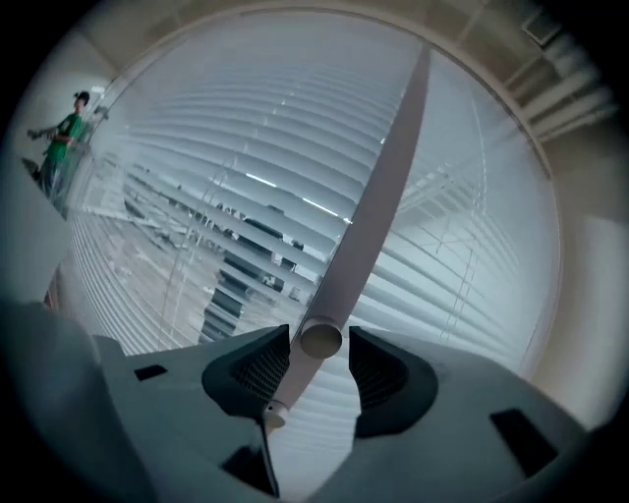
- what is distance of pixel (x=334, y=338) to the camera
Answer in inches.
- 3.7 in
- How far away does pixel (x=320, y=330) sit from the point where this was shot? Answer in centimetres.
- 9.4 cm
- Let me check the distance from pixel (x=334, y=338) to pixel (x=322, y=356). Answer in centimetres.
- 1.7 cm
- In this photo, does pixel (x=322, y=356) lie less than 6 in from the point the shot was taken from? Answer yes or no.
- yes
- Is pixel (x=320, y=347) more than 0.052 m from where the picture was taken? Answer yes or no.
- yes
